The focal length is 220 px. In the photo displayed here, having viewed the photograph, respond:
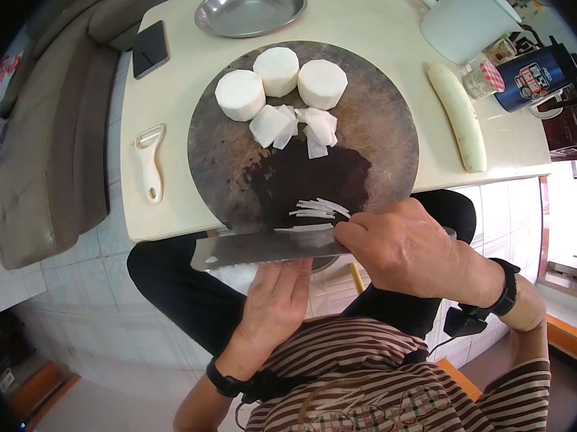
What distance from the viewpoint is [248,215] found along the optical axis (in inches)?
10.33

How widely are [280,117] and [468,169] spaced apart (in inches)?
12.83

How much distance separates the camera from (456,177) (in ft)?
1.025

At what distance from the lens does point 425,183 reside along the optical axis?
314 millimetres

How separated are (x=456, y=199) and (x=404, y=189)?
0.145 meters

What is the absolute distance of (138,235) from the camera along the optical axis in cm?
29.9

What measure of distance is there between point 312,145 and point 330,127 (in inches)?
1.26

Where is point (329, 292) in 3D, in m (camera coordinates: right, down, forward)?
(0.151, 0.285, 0.786)

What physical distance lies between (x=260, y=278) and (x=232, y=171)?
13.1cm

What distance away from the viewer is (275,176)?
0.862ft

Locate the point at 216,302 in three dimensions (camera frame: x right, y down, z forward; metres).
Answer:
(-0.127, 0.149, 0.354)

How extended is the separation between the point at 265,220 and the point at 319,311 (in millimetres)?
654

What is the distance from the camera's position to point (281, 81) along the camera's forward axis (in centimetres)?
22.6

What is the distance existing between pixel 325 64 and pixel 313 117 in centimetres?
7.3

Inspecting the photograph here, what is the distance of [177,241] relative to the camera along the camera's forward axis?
33.3 cm

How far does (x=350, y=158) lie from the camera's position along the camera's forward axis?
0.264 meters

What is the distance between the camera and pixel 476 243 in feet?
2.651

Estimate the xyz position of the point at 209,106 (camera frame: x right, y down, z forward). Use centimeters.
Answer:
(-10.6, -14.7, 25.8)
